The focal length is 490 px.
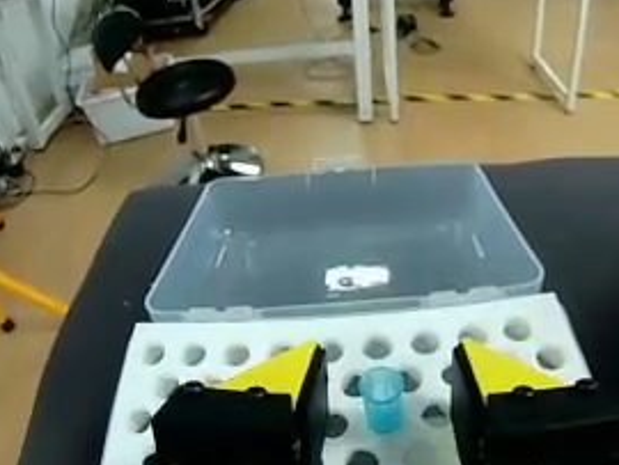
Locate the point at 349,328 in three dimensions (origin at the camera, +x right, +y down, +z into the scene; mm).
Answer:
(11, 27, 136)

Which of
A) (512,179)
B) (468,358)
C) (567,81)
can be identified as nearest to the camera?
(468,358)

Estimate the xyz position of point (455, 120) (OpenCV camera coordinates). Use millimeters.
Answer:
(544, -419, 1738)

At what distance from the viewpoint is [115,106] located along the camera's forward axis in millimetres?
1790

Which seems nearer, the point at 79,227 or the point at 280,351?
the point at 280,351

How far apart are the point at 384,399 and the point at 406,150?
62.88 inches

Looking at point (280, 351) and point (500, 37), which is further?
point (500, 37)

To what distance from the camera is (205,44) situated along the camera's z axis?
262.2 cm

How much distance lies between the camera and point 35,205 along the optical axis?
5.468 feet

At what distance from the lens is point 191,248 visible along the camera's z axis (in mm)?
199

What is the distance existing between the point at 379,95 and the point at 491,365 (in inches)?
75.95

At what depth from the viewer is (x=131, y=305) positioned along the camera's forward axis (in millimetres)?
237

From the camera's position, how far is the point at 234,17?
9.645 feet

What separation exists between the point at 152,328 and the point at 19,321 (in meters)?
1.44

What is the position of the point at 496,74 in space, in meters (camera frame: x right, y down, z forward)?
(0.824, -0.697, 1.969)

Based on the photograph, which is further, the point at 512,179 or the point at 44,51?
the point at 44,51

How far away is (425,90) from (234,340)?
77.02 inches

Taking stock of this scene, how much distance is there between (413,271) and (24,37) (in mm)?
2525

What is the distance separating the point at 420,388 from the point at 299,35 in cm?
270.2

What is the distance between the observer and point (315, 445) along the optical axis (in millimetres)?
102

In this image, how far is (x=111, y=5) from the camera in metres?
2.49

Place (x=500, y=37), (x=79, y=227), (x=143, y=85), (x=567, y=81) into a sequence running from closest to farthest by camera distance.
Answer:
(x=143, y=85), (x=79, y=227), (x=567, y=81), (x=500, y=37)

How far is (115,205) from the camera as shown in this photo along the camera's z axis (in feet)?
5.25
